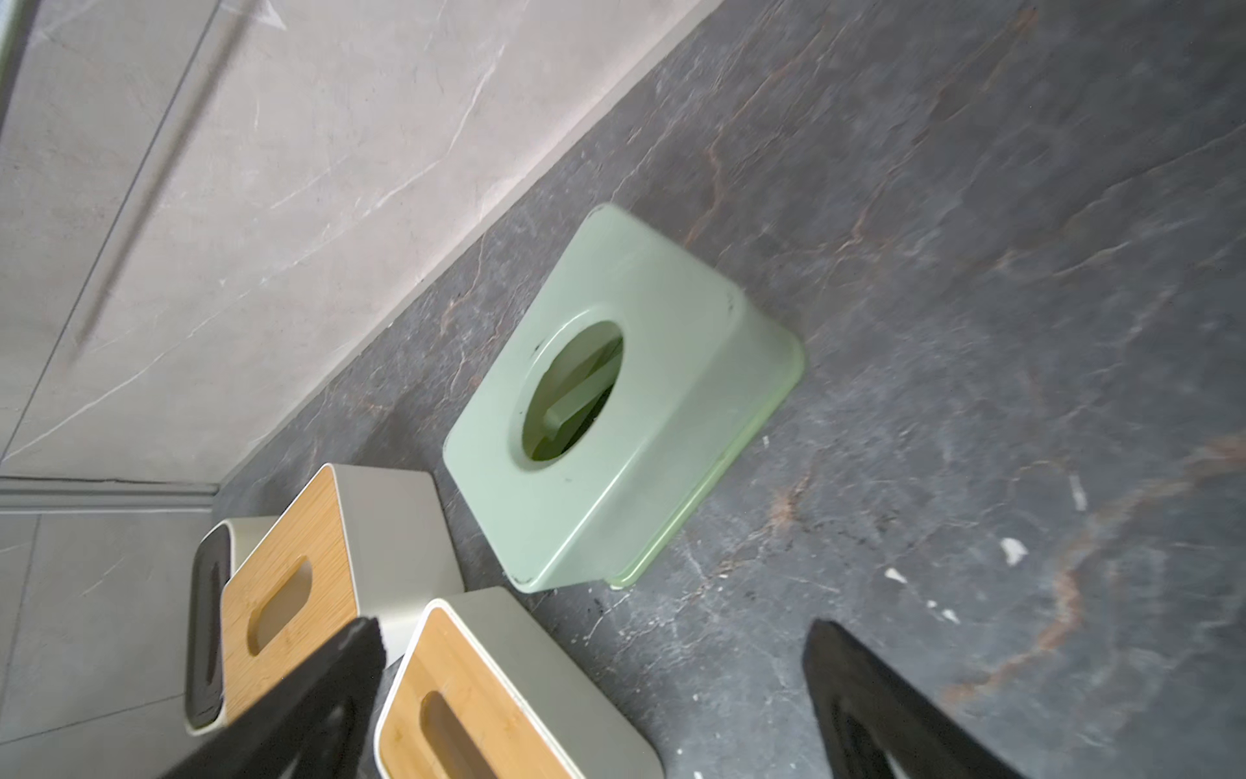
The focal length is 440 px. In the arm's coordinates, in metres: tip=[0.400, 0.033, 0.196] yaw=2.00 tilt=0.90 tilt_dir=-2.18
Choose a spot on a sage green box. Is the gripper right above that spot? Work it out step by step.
Sage green box: pixel (642, 371)
Spot straight below the gripper: (782, 570)
Gap right in the image ~ -0.033 m
Gap up in the image ~ 0.087 m
Image right, in the arm's axes = (cos(yaw), sin(yaw)) = (cos(2.00), sin(2.00)) = (-0.416, 0.909)
Image up, in the arm's axes = (-sin(yaw), cos(yaw)) = (-0.909, -0.416)
Move = gap right * image right + gap up * image up = -0.033 * (-0.416, 0.909) + 0.087 * (-0.909, -0.416) = (-0.065, -0.066) m
Goal = tip + move = (0.400, 0.033) + (-0.065, -0.066) = (0.335, -0.033) m
Distance to move = sqrt((-0.065)**2 + (-0.066)**2) = 0.093 m
Lined up (within 0.02 m)? 0.093 >= 0.02, so no
